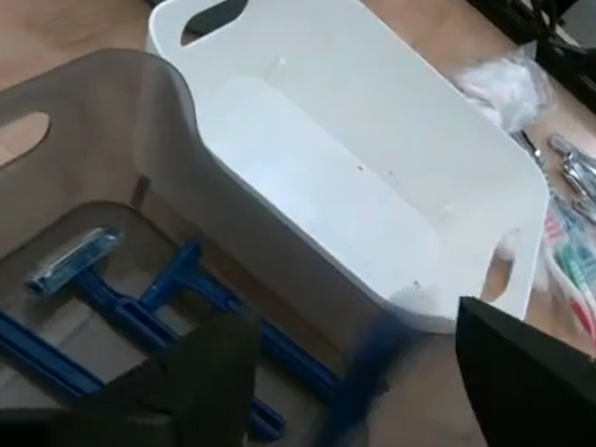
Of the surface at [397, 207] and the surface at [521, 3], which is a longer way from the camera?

The surface at [521, 3]

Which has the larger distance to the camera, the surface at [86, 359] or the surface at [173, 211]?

The surface at [173, 211]

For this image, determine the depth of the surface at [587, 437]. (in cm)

6.0 cm

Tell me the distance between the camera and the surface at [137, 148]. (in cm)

21.3 cm

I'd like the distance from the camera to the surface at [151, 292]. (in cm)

20.3 cm

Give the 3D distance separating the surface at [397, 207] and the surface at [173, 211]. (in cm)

14.9 cm

